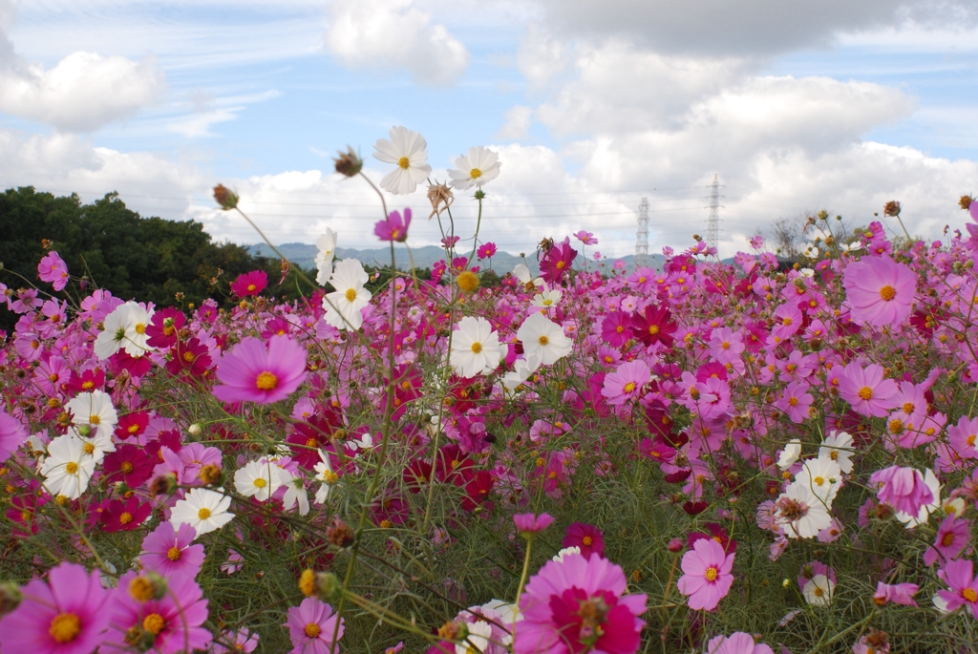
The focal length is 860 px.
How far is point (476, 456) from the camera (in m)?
1.116
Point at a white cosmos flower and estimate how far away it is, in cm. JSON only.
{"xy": [348, 295], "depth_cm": 92.2}
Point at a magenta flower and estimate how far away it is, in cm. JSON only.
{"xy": [157, 616], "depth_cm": 64.1}
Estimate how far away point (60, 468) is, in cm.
94.9
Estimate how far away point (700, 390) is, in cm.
108.8
